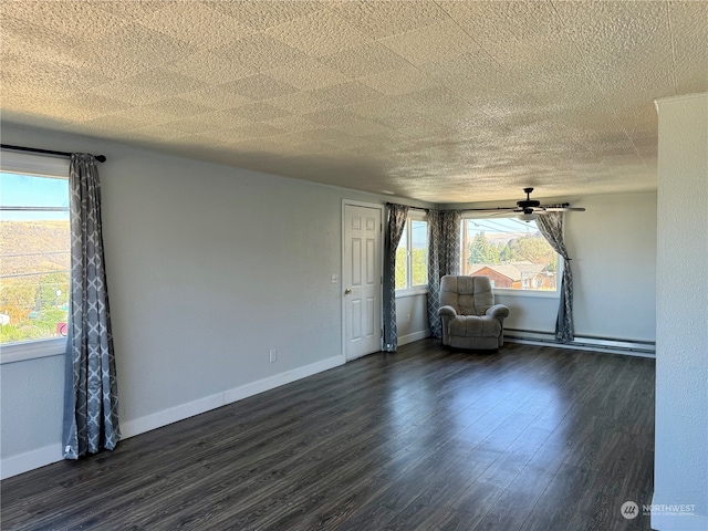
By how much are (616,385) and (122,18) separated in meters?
5.48

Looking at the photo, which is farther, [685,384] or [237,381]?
[237,381]

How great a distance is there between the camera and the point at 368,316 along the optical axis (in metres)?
6.49

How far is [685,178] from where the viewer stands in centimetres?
232

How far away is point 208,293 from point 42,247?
140 cm

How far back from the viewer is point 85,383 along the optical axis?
326 centimetres

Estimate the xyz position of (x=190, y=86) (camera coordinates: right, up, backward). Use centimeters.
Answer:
(-80, 88, -221)

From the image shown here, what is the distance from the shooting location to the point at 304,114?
105 inches

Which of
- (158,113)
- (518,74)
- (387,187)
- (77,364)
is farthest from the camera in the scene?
(387,187)

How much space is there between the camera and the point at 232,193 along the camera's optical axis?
4.44 m

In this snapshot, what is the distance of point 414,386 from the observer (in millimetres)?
4977

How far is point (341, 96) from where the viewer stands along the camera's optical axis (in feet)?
7.70

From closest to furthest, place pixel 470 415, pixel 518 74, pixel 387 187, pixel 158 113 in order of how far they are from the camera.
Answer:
pixel 518 74, pixel 158 113, pixel 470 415, pixel 387 187

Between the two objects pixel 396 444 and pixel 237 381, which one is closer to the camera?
pixel 396 444

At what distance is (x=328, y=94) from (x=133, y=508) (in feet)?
8.52

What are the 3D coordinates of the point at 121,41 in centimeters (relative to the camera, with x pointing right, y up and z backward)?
(-89, 85, -172)

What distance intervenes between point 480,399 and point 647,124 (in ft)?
9.36

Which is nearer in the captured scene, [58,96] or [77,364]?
[58,96]

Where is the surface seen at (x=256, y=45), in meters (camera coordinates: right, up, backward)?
(-0.39, 0.86, -1.77)

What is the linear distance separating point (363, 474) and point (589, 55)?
272cm

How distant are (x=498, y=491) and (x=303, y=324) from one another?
9.88 ft

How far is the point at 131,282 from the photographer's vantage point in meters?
3.64

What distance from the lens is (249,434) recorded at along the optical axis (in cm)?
371
